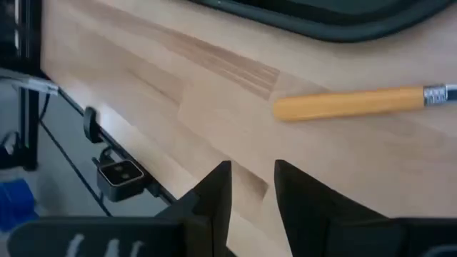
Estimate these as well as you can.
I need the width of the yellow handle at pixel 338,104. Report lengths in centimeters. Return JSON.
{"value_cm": 1.5}
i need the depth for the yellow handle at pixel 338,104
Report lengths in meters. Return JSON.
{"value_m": 0.160}
